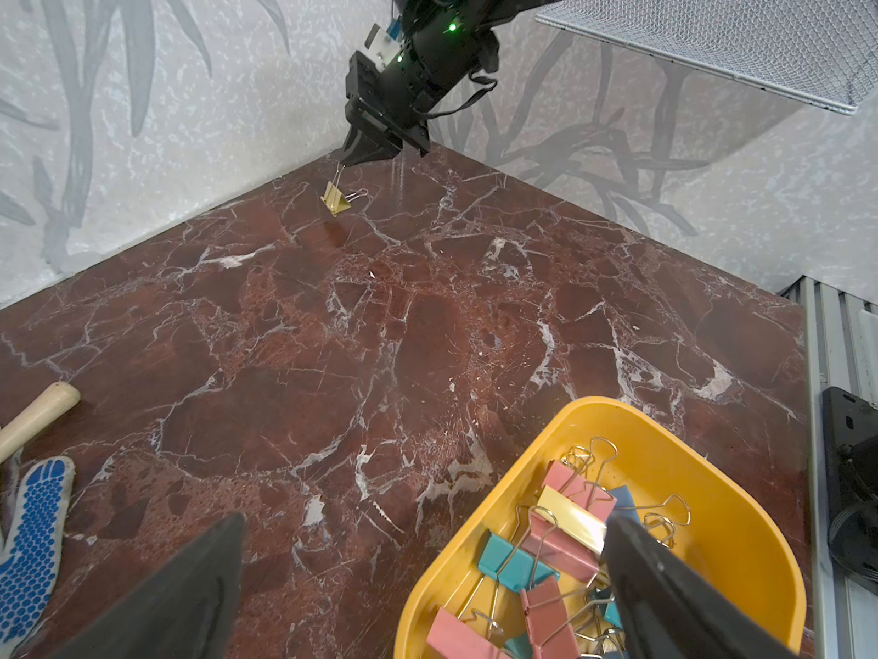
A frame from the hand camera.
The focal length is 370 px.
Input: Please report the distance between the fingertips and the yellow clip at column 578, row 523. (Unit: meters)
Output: 0.222 m
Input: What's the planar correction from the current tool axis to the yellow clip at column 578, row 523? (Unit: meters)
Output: right: 0.114 m; down: 0.151 m
